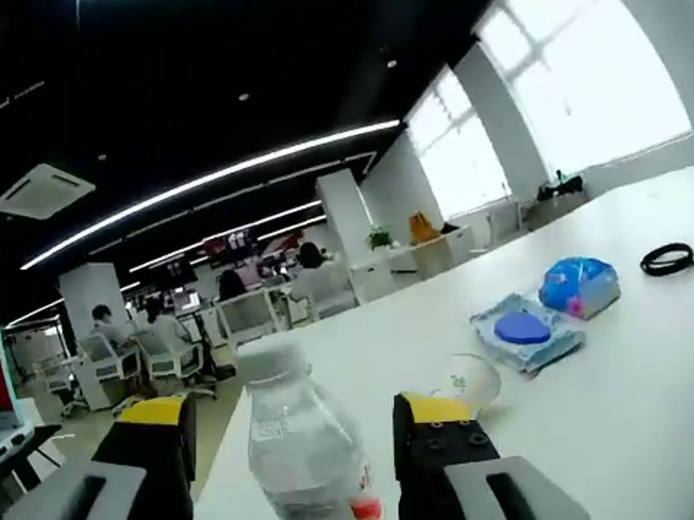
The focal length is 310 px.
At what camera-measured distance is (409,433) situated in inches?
3.29

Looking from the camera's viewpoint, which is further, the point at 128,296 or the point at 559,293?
the point at 128,296

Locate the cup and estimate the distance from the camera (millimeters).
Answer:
[471,380], 260 millimeters

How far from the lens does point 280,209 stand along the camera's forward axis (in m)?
5.752

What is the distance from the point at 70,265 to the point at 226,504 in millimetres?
6180

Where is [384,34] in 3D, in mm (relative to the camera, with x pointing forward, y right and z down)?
(2850, 549, -2614)

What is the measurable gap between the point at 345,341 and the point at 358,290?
9.082 feet

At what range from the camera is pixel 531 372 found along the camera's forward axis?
1.019 ft

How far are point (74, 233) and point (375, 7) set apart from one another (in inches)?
211.55

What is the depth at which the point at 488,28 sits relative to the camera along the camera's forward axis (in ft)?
7.954

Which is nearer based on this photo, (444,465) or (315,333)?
(444,465)

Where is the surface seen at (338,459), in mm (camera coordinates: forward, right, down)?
(110, -1, 85)

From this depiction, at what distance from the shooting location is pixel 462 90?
3.455 meters

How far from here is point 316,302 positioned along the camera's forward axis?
3.478m

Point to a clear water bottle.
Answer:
(310, 467)

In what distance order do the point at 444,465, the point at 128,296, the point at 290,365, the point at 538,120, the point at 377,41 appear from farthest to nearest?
the point at 128,296, the point at 377,41, the point at 538,120, the point at 290,365, the point at 444,465

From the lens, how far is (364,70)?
3.461 metres

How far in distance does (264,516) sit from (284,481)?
0.599 feet

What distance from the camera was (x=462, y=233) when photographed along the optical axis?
3.870 m
